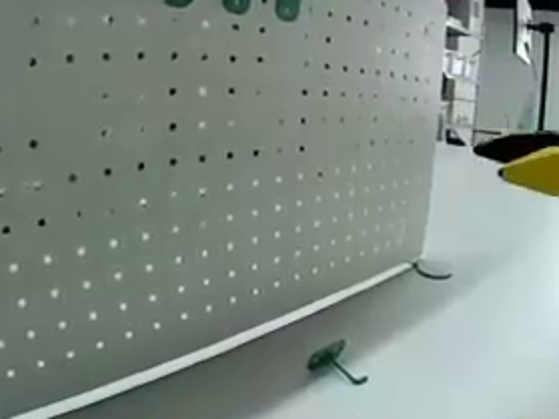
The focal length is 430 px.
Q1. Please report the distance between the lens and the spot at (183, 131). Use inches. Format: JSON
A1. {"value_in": 12.2}

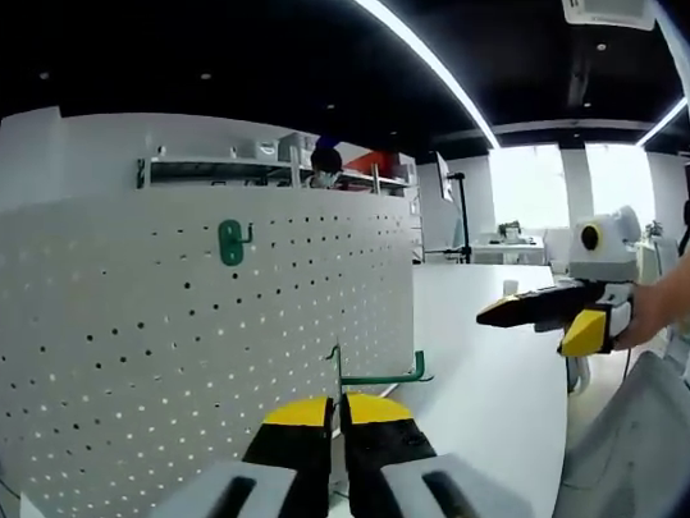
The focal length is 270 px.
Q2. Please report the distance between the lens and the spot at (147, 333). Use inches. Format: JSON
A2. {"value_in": 7.2}

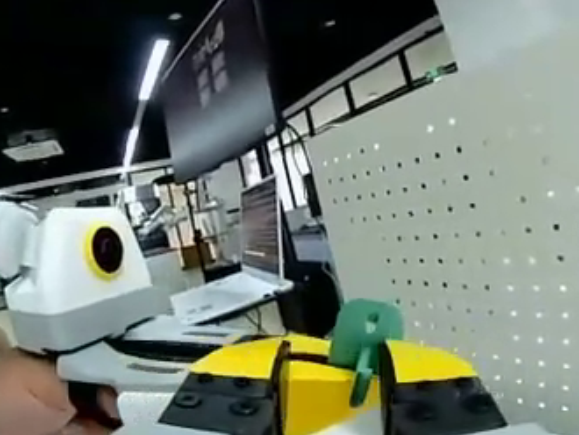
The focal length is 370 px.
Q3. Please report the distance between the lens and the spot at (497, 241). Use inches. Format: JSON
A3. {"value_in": 11.2}

